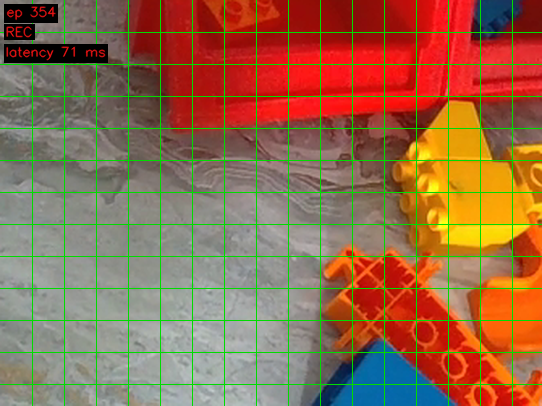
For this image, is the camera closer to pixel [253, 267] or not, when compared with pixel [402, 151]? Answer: Yes.
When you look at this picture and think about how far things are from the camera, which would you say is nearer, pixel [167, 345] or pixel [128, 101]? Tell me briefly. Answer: Pixel [167, 345] sits closer.
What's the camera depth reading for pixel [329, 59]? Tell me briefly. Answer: Pixel [329, 59] sits about 24.8 cm away.
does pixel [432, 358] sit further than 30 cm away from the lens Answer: No.
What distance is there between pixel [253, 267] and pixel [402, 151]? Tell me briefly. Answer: I get 10.0 cm.
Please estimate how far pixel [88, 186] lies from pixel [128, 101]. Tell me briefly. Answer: 4.3 cm
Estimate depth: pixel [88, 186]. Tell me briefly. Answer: Estimated at 24.2 cm.
